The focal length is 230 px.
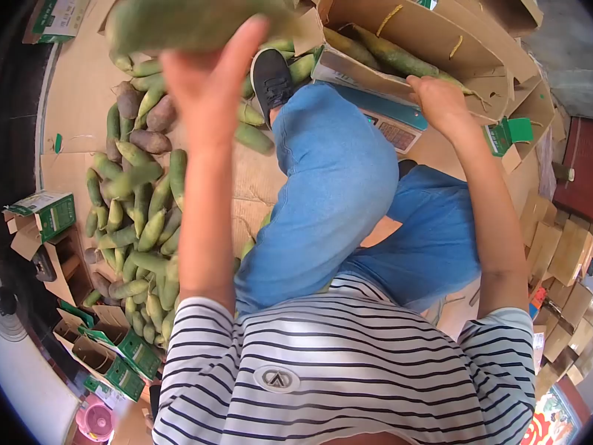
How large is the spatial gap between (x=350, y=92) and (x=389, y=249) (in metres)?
0.386

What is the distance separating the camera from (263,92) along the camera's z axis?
48.8 cm

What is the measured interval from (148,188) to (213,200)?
580 mm

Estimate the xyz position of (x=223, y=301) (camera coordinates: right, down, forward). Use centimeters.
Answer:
(-9.6, 10.3, 27.7)

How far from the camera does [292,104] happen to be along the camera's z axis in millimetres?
404

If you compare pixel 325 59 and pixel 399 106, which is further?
pixel 399 106

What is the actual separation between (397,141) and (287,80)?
0.352 metres

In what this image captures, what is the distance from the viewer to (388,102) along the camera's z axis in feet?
1.614

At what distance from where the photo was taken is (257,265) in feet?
1.077

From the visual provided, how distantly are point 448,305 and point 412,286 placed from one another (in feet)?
2.404

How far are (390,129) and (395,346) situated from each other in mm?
548

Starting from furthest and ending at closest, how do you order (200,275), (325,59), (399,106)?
(399,106), (325,59), (200,275)

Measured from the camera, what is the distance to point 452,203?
32.4cm

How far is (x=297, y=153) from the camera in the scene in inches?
9.58

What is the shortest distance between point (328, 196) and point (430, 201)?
0.288m

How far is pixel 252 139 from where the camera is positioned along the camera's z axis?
578mm

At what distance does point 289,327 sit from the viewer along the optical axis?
0.754 ft

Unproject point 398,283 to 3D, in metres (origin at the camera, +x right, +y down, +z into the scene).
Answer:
(0.185, 0.112, 0.379)

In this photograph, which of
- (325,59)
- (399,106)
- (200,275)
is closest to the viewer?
(200,275)

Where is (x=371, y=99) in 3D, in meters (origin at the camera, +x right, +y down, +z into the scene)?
(0.187, -0.312, 0.495)

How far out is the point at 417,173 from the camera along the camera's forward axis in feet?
1.588
